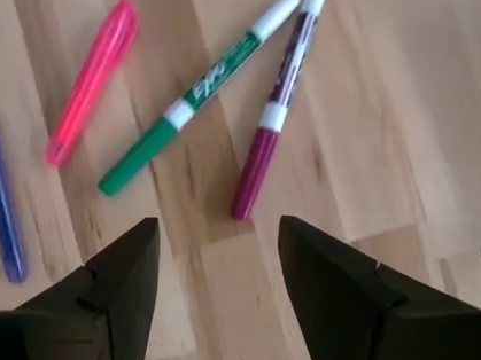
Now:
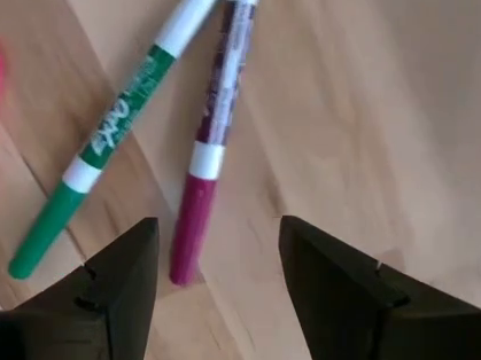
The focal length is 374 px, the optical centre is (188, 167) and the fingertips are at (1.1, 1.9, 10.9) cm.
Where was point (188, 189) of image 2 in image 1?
[256, 140]
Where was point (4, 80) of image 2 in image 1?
[133, 42]
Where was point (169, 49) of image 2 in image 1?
[259, 35]
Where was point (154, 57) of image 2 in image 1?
[248, 37]
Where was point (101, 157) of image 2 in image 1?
[197, 101]
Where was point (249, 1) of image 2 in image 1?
[315, 13]
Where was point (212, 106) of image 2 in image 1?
[283, 77]
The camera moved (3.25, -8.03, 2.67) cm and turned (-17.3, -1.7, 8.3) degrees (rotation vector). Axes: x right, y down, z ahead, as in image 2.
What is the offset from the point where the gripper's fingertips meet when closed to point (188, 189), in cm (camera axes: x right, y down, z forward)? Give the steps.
Match in image 1: (256, 140)
Lens distortion: small
Corrected for the turn = (256, 140) rotated by (17.3, 1.7, -8.3) degrees = (260, 8)
Parallax in y = 8 - 189 = -181 px
Pixels from centre = 8 - 167 = -159 px
Depth = (focal length * move down - pixels from centre * move ahead) / parallax = (374 * (-8.03) - (-159) * 2.67) / (-181) = (-3003.22 - (-424.53)) / (-181) = -2578.69 / (-181) = 14.2 cm
Right of the camera = (x - centre x) * depth / focal length = (188 - 188) * 14.2 / 374 = 0.0 cm
Down from the camera = (y - centre y) * depth / focal length = (189 - 167) * 14.2 / 374 = 0.8 cm
From the fingertips = (right, down, depth) - fingertips = (0.0, 0.8, 14.2) - (1.1, 1.9, 10.9) = (-1.1, -1.1, 3.3) cm
Between the fingers? no
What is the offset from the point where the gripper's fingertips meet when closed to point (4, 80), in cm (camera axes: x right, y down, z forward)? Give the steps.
Match in image 1: (133, 42)
Lens distortion: small
Corrected for the turn = (133, 42) rotated by (17.3, 1.7, -8.3) degrees = (107, -90)
Parallax in y = -90 - 80 = -170 px
Pixels from centre = -90 - 167 = -257 px
Depth = (focal length * move down - pixels from centre * move ahead) / parallax = (374 * (-8.03) - (-257) * 2.67) / (-170) = (-3003.22 - (-686.19)) / (-170) = -2317.03 / (-170) = 13.6 cm
Right of the camera = (x - centre x) * depth / focal length = (4 - 188) * 13.6 / 374 = -6.7 cm
Down from the camera = (y - centre y) * depth / focal length = (80 - 167) * 13.6 / 374 = -3.2 cm
From the fingertips = (right, down, depth) - fingertips = (-6.7, -3.2, 13.6) - (1.1, 1.9, 10.9) = (-7.8, -5.1, 2.7) cm
Between the fingers? no
